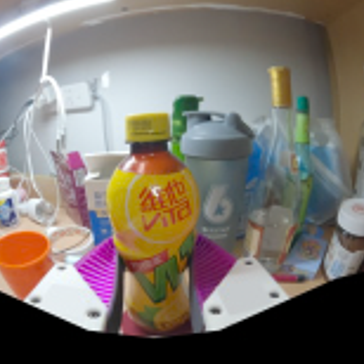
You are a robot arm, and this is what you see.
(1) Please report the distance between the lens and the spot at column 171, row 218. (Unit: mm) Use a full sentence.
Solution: The estimated depth of the spot at column 171, row 218 from the camera is 103 millimetres.
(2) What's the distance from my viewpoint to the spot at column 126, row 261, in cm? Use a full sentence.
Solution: From the viewpoint of this photo, the spot at column 126, row 261 is 11.9 centimetres away.
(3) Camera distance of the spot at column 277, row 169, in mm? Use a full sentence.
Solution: The spot at column 277, row 169 is at a depth of 234 millimetres.
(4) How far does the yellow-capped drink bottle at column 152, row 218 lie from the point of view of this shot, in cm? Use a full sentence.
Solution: The camera sees the yellow-capped drink bottle at column 152, row 218 at a depth of 10.0 centimetres.
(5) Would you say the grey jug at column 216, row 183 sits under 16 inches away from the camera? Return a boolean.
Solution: true
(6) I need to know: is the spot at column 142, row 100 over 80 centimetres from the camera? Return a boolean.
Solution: false
